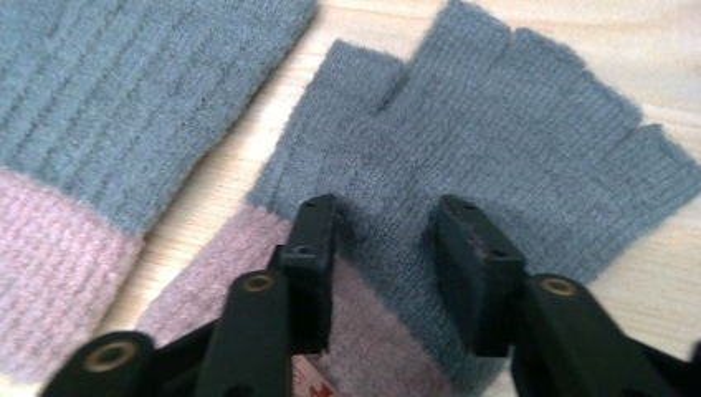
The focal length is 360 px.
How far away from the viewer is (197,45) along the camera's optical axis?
12.2cm

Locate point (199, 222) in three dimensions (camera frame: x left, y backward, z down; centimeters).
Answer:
(5.1, -12.1, 0.8)

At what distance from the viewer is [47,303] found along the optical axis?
0.110 meters

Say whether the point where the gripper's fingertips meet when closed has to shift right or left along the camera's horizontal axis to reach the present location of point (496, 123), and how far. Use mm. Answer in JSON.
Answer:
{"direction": "right", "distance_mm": 29}

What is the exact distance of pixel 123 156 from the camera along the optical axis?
11.6cm

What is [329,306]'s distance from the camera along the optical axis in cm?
7.4

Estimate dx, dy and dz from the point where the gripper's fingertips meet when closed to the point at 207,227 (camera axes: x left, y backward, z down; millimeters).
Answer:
(57, -8, 3)

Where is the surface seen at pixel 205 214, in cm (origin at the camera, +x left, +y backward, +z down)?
(4.9, -12.1, 0.5)

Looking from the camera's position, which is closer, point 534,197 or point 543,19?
point 534,197

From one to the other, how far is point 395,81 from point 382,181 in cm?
2.9

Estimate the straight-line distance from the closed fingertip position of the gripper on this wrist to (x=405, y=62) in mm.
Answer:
55

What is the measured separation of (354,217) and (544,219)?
48 millimetres

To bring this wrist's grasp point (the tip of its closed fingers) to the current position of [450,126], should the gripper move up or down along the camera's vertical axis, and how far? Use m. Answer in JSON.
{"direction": "up", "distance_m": 0.025}

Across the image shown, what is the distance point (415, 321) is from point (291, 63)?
0.095m

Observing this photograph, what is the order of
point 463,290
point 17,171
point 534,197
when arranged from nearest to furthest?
point 463,290 → point 534,197 → point 17,171

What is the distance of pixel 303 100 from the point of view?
4.80 inches

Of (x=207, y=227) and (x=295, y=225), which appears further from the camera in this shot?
(x=207, y=227)

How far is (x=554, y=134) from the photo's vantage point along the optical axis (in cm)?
9.1

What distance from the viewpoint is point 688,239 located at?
4.16 inches

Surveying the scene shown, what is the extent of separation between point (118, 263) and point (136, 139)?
0.132 feet

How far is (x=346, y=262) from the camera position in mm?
91

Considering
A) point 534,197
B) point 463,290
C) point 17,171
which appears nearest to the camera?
point 463,290

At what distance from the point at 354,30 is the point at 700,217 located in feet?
0.404

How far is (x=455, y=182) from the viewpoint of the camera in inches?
3.56

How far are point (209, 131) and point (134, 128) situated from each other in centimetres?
2.5

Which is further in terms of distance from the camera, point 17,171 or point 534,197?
point 17,171

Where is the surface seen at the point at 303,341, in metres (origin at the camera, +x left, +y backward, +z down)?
(0.009, -0.071, 0.028)
